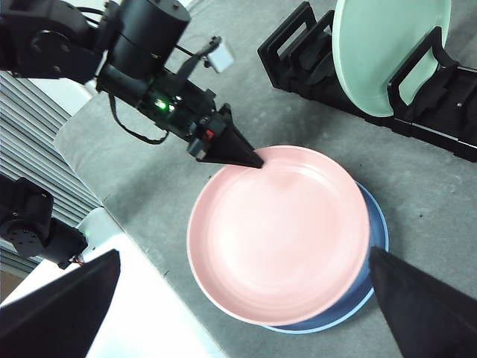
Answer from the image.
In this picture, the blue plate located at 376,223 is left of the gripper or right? right
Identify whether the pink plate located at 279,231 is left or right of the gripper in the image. right
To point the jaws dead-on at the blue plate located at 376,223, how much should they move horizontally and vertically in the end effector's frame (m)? 0.14m right / 0.11m down
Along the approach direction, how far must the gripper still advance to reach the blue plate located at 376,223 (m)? 0.22m
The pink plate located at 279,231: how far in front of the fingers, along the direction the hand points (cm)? 23cm
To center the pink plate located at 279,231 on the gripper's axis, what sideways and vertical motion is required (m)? 0.04m right / 0.12m down
